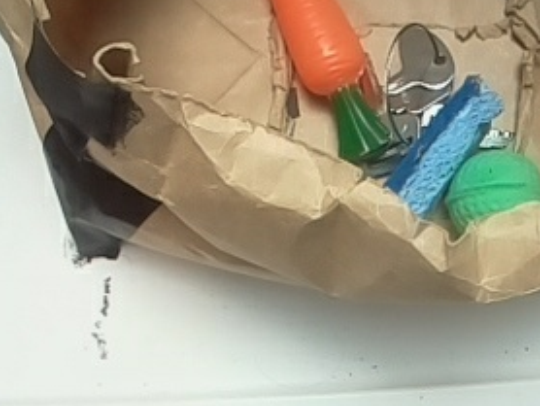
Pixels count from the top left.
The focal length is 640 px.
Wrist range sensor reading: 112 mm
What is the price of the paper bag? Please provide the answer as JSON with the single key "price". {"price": "cannot be determined from the photo"}
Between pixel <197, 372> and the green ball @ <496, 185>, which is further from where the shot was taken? pixel <197, 372>
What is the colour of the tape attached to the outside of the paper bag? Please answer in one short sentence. The tape is black.
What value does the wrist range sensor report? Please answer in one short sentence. The wrist range sensor reports 112 mm.
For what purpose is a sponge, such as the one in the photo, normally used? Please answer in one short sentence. A sponge is normally used for cleaning surfaces or dishes.
